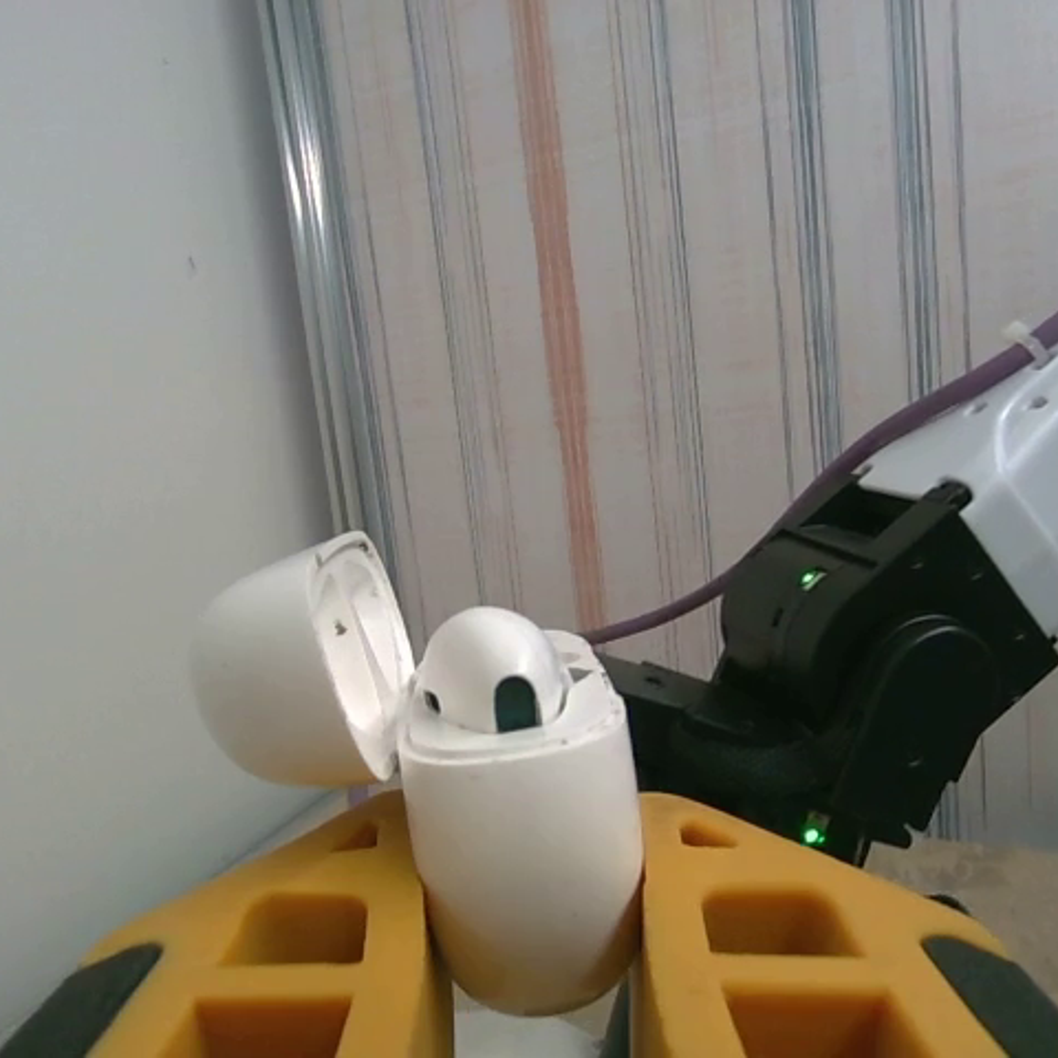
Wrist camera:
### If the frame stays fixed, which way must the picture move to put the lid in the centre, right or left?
right

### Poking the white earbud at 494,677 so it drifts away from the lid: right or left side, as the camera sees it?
left

